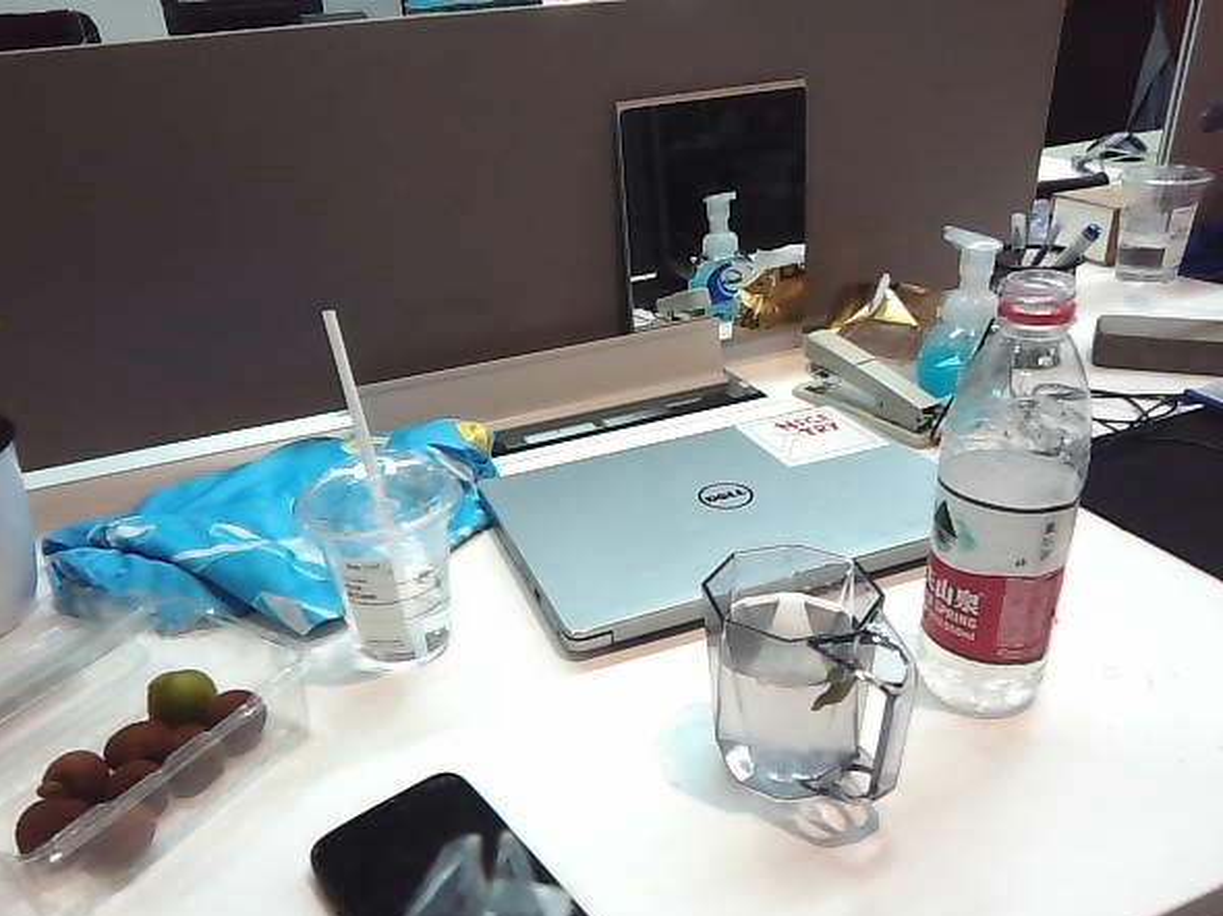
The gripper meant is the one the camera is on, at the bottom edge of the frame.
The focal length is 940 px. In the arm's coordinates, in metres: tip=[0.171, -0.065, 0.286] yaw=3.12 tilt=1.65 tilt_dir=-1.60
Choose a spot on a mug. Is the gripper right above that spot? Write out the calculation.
Mug: at (799, 672)
Going straight down, the gripper lands: below the picture
Offset right in the picture ≈ 0.087 m
Offset up in the picture ≈ 0.273 m
Picture right, in the arm's axes = (cos(yaw), sin(yaw)) = (cos(3.12), sin(3.12)) = (-1.000, 0.022)
Picture up, in the arm's axes = (-sin(yaw), cos(yaw)) = (-0.022, -1.000)
Move = offset right × picture right + offset up × picture up = 0.087 × (-1.000, 0.022) + 0.273 × (-0.022, -1.000) = (-0.093, -0.271) m
Target = tip + move = (0.171, -0.065) + (-0.093, -0.271) = (0.078, -0.336) m
Distance to move = √((-0.093)² + (-0.271)²) = 0.287 m
Lined up (within 0.02 m)? 0.287 ≥ 0.02, so no
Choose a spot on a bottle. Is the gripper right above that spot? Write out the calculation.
Bottle: at (1008, 519)
Going straight down, the gripper lands: below the picture
Offset right in the picture ≈ 0.195 m
Offset up in the picture ≈ 0.330 m
Picture right, in the arm's axes = (cos(yaw), sin(yaw)) = (cos(3.12), sin(3.12)) = (-1.000, 0.022)
Picture up, in the arm's axes = (-sin(yaw), cos(yaw)) = (-0.022, -1.000)
Move = offset right × picture right + offset up × picture up = 0.195 × (-1.000, 0.022) + 0.330 × (-0.022, -1.000) = (-0.202, -0.326) m
Target = tip + move = (0.171, -0.065) + (-0.202, -0.326) = (-0.031, -0.391) m
Distance to move = √((-0.202)² + (-0.326)²) = 0.384 m
Lined up (within 0.02 m)? 0.384 ≥ 0.02, so no
